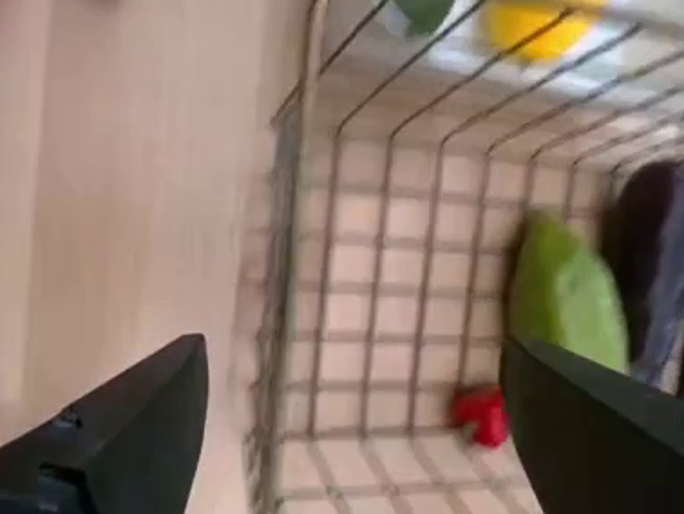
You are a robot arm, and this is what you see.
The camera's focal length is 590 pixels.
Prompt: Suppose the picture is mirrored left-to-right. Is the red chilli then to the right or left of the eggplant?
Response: Right

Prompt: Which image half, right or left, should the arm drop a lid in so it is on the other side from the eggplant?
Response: Left

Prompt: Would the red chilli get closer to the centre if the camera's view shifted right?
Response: Yes

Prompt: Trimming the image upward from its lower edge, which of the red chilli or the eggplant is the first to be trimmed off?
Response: The red chilli

